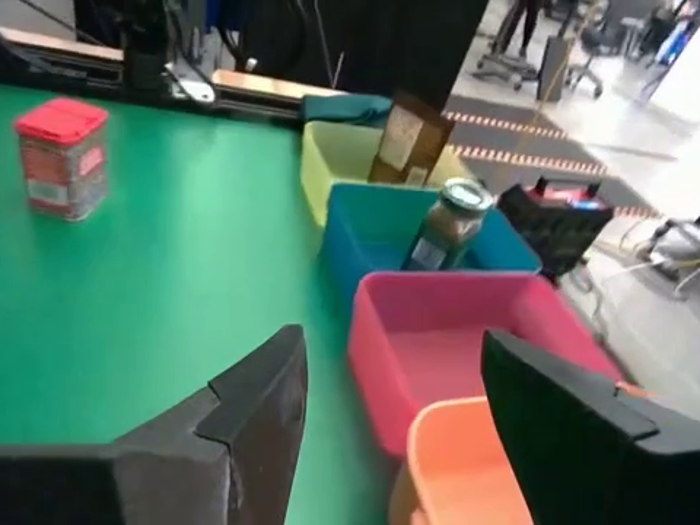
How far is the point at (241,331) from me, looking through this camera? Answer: The camera is 14.7 inches from the point at (241,331).
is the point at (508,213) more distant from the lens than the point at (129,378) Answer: Yes
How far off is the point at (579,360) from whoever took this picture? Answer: I'd say 15.0 inches.
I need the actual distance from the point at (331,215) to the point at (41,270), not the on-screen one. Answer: Looks like 9.4 inches.
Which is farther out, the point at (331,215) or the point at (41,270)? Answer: The more distant is the point at (331,215).
